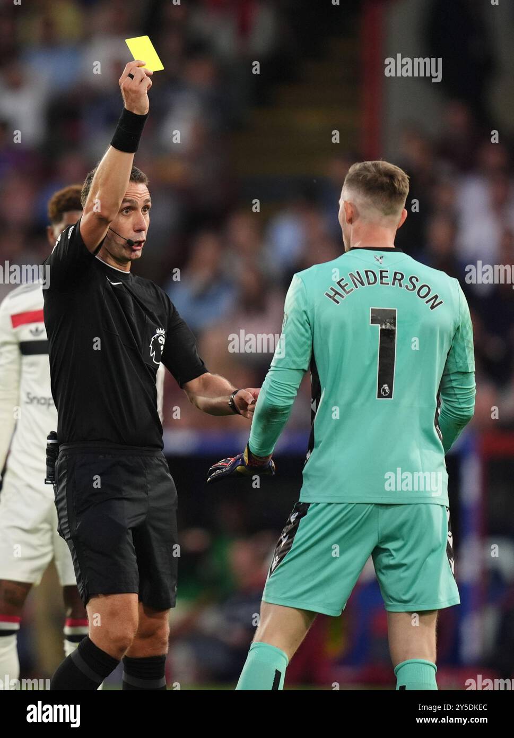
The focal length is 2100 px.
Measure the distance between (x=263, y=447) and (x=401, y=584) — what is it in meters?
0.72

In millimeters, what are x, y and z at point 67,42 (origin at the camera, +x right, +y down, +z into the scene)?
(-1758, -3026, 19516)

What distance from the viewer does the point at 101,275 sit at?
754cm

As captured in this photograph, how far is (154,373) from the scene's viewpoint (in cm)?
773

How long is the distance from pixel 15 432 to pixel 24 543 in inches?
22.7

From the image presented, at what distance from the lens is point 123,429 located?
24.2 ft

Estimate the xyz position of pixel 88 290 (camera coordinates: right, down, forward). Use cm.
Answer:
(-59, -28, 744)

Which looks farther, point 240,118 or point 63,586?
point 240,118

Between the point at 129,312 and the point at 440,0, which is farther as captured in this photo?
the point at 440,0

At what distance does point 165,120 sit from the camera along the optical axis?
18609mm

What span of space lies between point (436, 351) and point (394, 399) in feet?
0.76

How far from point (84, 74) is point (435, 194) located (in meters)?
3.86

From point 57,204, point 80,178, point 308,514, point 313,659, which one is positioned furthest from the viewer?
point 80,178

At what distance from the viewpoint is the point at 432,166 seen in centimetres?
1762

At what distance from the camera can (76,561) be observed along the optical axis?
283 inches

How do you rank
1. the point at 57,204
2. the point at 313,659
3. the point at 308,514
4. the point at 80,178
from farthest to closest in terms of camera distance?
the point at 80,178, the point at 313,659, the point at 57,204, the point at 308,514

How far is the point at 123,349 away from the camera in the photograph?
24.5 ft

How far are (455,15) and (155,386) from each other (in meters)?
12.3

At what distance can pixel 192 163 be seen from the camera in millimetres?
18344

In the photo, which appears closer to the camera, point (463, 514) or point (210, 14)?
point (463, 514)

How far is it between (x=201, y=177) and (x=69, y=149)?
4.12 ft

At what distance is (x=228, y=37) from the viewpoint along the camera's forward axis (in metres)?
19.4
